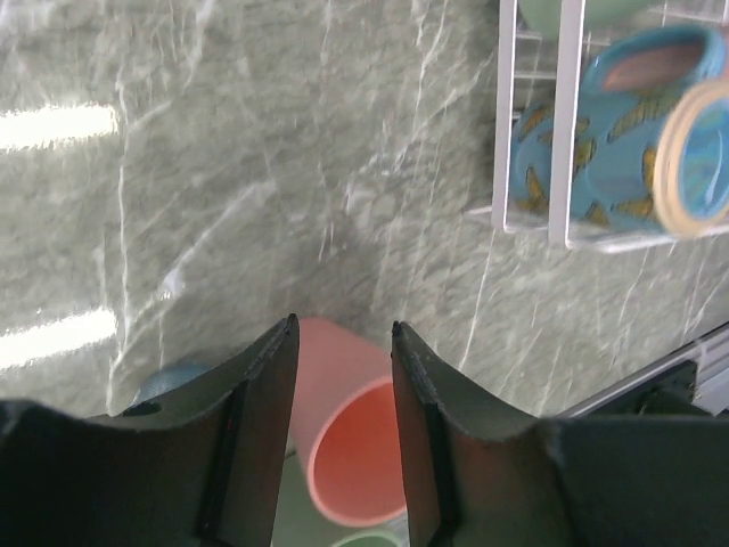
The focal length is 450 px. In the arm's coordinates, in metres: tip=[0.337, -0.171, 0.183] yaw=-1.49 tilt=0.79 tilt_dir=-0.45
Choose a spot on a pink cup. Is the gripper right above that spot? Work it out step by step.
Pink cup: pixel (353, 496)
Where the gripper would land: (240, 251)
Offset right in the image ≈ 0.031 m
Offset up in the image ≈ -0.120 m
Image right, in the arm's axes = (cos(yaw), sin(yaw)) = (cos(-1.49), sin(-1.49)) = (0.081, -0.997)
Image up, in the arm's axes = (-sin(yaw), cos(yaw)) = (0.997, 0.081)
Move = offset right × image right + offset up × image up = 0.031 × (0.081, -0.997) + (-0.120) × (0.997, 0.081) = (-0.117, -0.041) m
Goal = tip + move = (0.337, -0.171) + (-0.117, -0.041) = (0.220, -0.212) m
Distance to move = √((-0.117)² + (-0.041)²) = 0.124 m
Lined up (within 0.02 m)? 0.124 ≥ 0.02, so no
